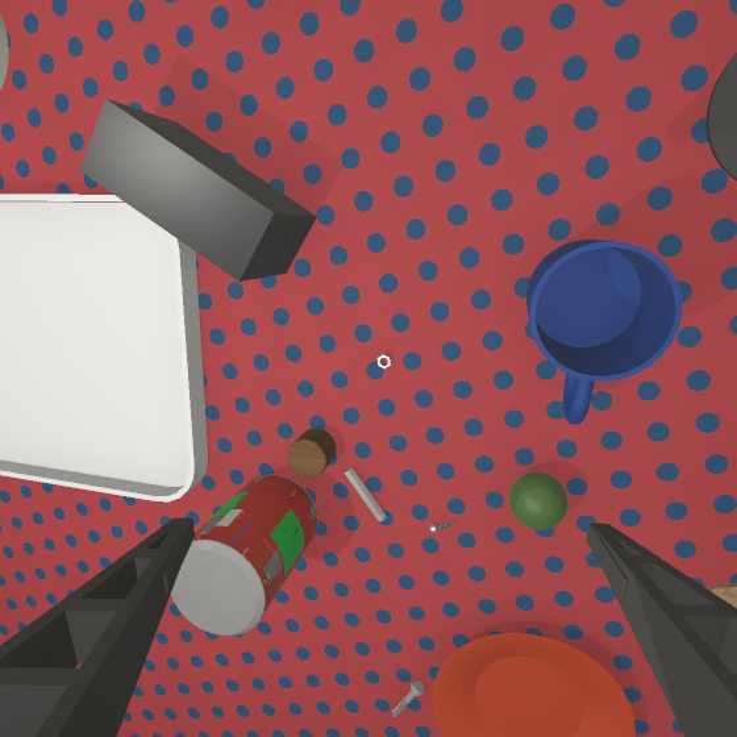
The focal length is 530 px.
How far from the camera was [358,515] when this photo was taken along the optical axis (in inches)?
17.19

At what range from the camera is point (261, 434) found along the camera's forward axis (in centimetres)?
44.2

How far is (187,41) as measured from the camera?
37.8cm

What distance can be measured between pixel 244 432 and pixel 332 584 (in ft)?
0.509

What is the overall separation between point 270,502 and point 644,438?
0.274 metres

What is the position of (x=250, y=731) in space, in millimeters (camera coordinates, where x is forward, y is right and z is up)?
(530, -119, -366)

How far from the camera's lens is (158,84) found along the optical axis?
39.1cm

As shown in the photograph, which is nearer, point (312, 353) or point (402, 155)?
point (402, 155)

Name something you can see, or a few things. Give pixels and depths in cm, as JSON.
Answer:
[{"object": "block", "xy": [195, 192], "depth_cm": 32.5}, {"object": "ball", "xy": [538, 500], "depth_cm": 35.4}, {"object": "mug", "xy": [602, 315], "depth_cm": 34.7}, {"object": "cylinder", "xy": [311, 453], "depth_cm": 40.3}, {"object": "can", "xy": [245, 556], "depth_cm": 34.6}, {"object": "bolt", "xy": [441, 527], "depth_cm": 41.4}]

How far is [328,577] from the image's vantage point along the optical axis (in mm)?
460

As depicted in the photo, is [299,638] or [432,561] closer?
[432,561]

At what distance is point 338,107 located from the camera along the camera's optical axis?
0.362m

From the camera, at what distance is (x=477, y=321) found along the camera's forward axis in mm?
373

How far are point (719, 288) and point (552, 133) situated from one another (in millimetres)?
143

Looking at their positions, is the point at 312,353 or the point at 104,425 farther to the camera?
the point at 104,425

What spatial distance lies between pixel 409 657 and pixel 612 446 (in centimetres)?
25.5

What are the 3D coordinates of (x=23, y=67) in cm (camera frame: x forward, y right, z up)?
(41.7, -27.4, 23.9)

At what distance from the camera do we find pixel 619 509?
379mm
